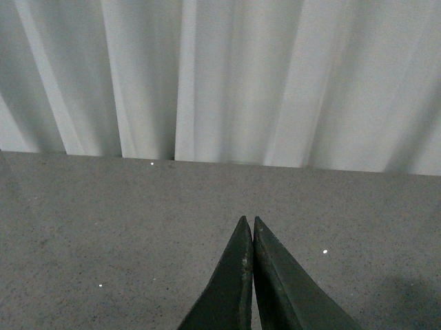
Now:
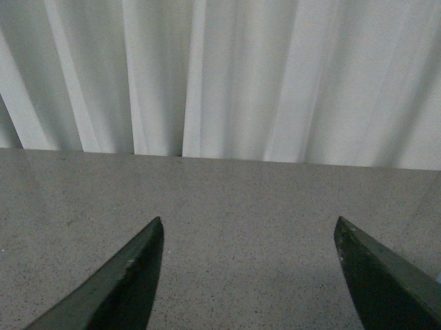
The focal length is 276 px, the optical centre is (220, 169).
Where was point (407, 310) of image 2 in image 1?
on the gripper
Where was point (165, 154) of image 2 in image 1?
[156, 157]
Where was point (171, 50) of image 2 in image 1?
[160, 43]
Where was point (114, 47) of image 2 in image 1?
[94, 39]
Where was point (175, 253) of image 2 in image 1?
[161, 281]
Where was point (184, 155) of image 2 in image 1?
[176, 159]
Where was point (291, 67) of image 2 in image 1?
[296, 62]
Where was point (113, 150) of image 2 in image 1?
[98, 153]
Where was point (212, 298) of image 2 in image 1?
out of view
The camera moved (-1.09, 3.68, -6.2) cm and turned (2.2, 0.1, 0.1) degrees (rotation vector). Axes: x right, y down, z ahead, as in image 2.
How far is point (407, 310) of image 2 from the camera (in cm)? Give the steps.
Match in image 1: it moves with the camera, so can't triangulate
Depth by eye ≈ 6.7 cm
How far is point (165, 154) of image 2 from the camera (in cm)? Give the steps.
Match in image 1: (156, 157)
Lens distortion: small
With the camera's turn undone = (156, 157) rotated by (-2.2, -0.1, -0.1) degrees = (156, 168)
Shift in y = 168 − 154 = 14 px
Pixels from centre = 168 − 169 = -1 px
Depth = (focal length × move down − pixels from centre × move ahead) ÷ shift = (276 × 3.68 − (-1) × (-6.2)) ÷ 14 = (1015.68 − 6.2) ÷ 14 = 1009.48 ÷ 14 = 72.1 cm
